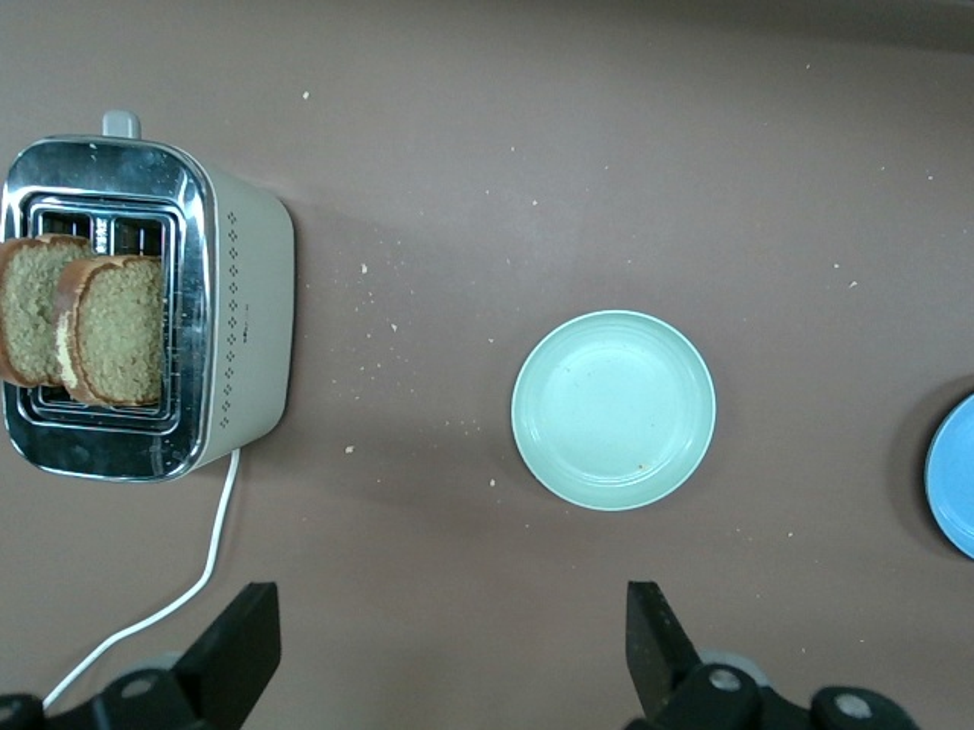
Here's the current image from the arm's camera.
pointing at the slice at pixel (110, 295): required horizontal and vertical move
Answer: Slide 0.246 metres to the left and 0.093 metres up.
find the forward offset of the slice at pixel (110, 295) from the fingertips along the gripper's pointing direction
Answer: 0.237 metres.
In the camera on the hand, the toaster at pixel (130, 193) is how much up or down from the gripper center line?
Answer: 0.164 metres up.
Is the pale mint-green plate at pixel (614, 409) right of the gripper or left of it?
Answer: Right, that's it.
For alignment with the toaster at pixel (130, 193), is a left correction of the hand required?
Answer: Yep
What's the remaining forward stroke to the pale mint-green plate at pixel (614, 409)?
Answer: About 0.426 metres, forward only.
